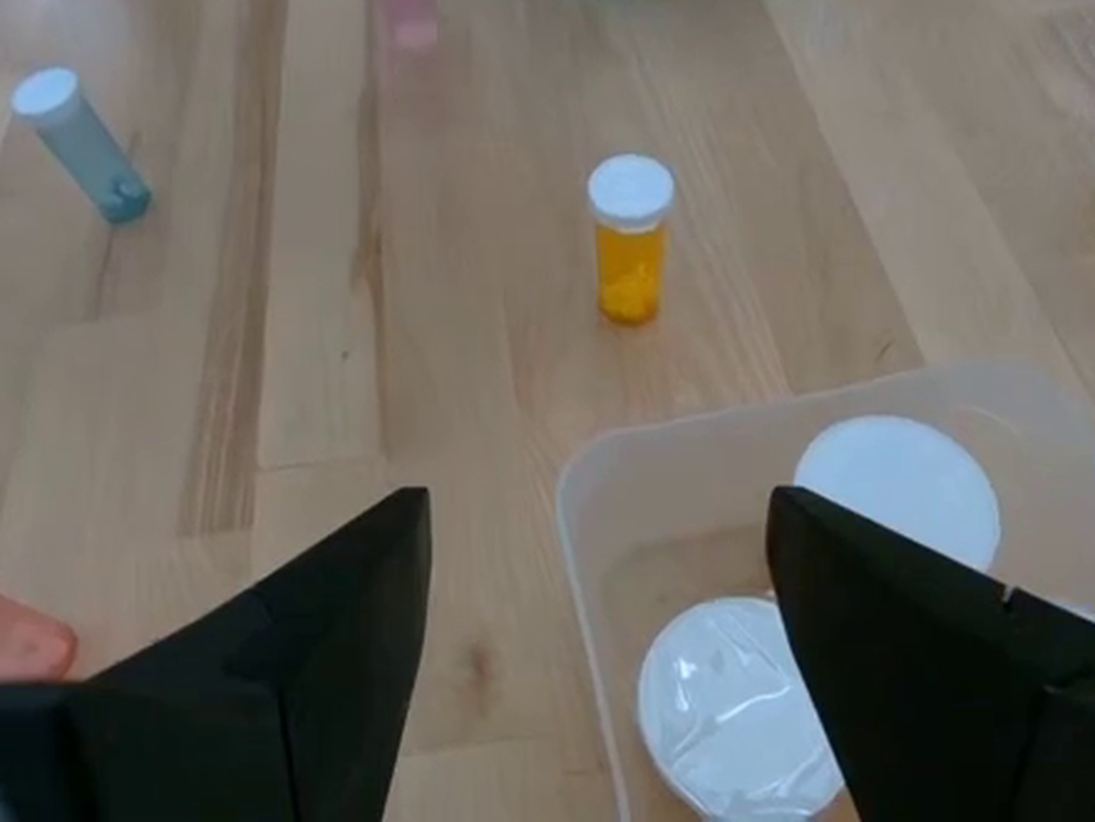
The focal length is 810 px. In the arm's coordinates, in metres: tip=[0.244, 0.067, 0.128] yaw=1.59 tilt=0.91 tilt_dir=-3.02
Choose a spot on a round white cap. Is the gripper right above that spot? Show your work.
Round white cap: at (882, 463)
Going straight down, the gripper lands at: (625, 696)
Error right in the picture ≈ 0.064 m
Error up in the picture ≈ 0.039 m
Picture right, in the arm's axes = (cos(yaw), sin(yaw)) = (cos(1.59), sin(1.59)) = (-0.019, 1.000)
Picture up, in the arm's axes = (-sin(yaw), cos(yaw)) = (-1.000, -0.019)
Move = error right × picture right + error up × picture up = 0.064 × (-0.019, 1.000) + 0.039 × (-1.000, -0.019) = (-0.040, 0.063) m
Target = tip + move = (0.244, 0.067) + (-0.040, 0.063) = (0.204, 0.130) m
Distance to move = √((-0.040)² + 0.063²) = 0.075 m
Lined up (within 0.02 m)? 0.075 ≥ 0.02, so no
